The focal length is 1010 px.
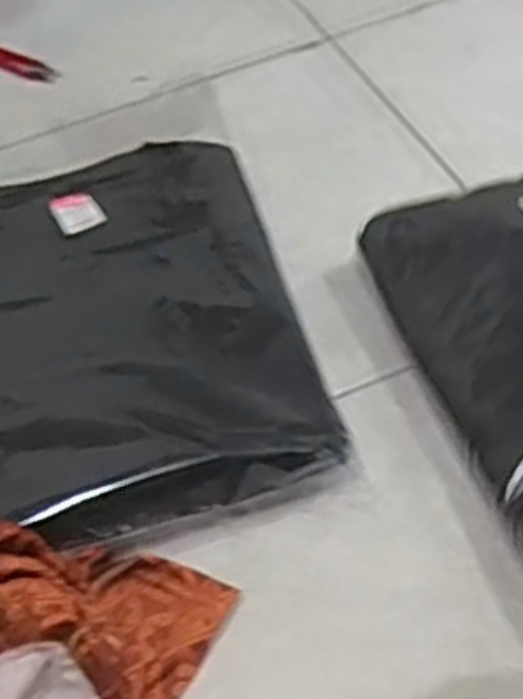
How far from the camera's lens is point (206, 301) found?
74.3cm

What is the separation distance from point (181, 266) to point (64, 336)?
0.104 meters

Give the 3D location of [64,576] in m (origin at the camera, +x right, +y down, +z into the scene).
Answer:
(-0.121, 0.139, 0.610)

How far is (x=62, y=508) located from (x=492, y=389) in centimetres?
29.1

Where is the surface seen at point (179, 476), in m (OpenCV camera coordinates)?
(-0.052, 0.081, 0.638)

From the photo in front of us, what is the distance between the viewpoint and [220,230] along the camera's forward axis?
79.0cm

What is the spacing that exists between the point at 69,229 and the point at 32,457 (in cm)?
21.2

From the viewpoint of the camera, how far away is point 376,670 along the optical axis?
1.965ft

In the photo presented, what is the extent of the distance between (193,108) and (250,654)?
52.6 cm

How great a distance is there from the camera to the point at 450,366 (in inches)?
27.23

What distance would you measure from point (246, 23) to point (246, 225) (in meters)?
0.334

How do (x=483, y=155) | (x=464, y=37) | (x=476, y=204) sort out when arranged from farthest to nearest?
1. (x=464, y=37)
2. (x=483, y=155)
3. (x=476, y=204)

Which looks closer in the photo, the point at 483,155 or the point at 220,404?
the point at 220,404

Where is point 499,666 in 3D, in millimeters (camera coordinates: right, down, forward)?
(146, 193, 598)

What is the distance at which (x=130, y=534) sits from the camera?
640 millimetres

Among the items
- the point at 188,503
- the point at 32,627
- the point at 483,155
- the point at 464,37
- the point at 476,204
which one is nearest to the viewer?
the point at 32,627

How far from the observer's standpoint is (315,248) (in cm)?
82.9

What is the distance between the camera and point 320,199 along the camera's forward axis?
865 millimetres

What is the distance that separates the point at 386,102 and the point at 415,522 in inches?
17.20

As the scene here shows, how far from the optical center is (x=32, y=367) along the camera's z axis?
2.320 feet

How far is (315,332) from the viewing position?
30.55 inches

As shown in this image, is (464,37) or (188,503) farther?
(464,37)

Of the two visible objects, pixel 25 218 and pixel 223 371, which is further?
pixel 25 218
